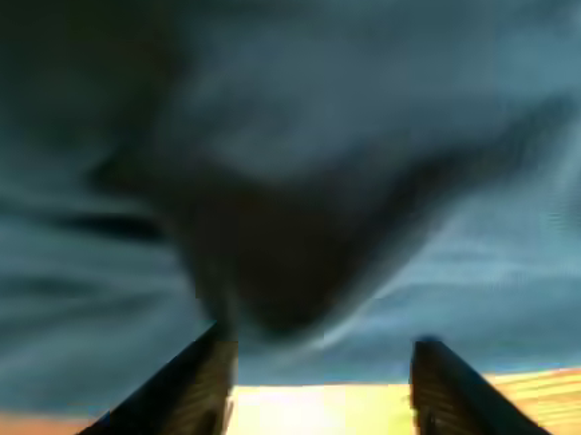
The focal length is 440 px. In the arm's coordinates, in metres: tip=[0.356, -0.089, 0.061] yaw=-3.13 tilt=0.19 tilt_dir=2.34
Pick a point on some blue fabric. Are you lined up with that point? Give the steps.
Blue fabric: at (54, 291)
Spot straight below the gripper: (300, 203)
Gap right in the image: about -0.087 m
Gap up in the image: about -0.031 m
Image right, in the arm's axes = (cos(yaw), sin(yaw)) = (cos(-3.13), sin(-3.13)) = (-1.000, -0.012)
Image up, in the arm's axes = (-sin(yaw), cos(yaw)) = (0.012, -1.000)
Move = gap right * image right + gap up * image up = -0.087 * (-1.000, -0.012) + (-0.031) * (0.012, -1.000) = (0.087, 0.032) m
New position = tip + move = (0.356, -0.089) + (0.087, 0.032) = (0.443, -0.057) m
Distance to move = sqrt(0.087^2 + 0.032^2) = 0.093 m
Lined up (within 0.02 m)? 0.093 >= 0.02, so no
